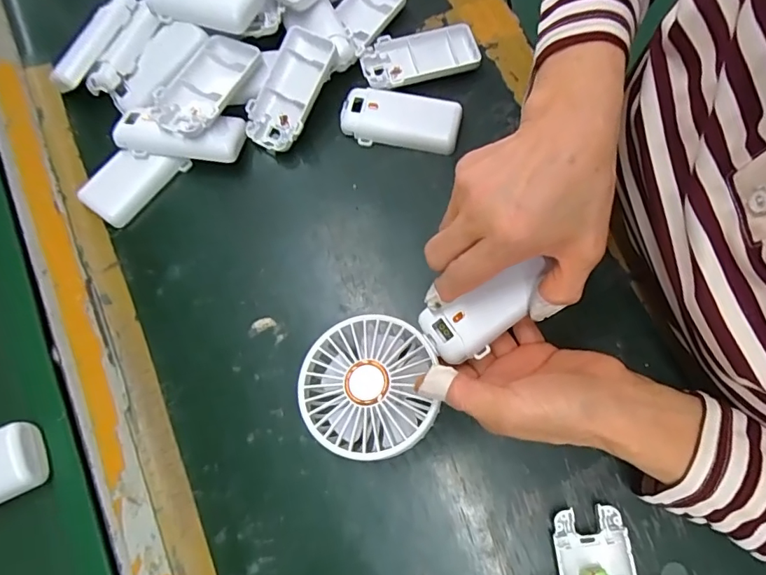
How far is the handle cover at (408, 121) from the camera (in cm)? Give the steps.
Edges: (340, 113), (460, 127)
Actual span ~ 9.6 cm
Span in pixels = sqrt((460 - 340)**2 + (127 - 113)**2) = 121 px
Focal length ~ 480 px
Distance = focal length * actual span / span in pixels = 480 * 9.6 / 121 = 38.1 cm
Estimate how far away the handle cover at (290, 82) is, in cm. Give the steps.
Edges: (317, 35), (260, 146)
Actual span ~ 9.9 cm
Span in pixels = sqrt((317 - 260)**2 + (146 - 35)**2) = 125 px
Distance = focal length * actual span / span in pixels = 480 * 9.9 / 125 = 38.0 cm
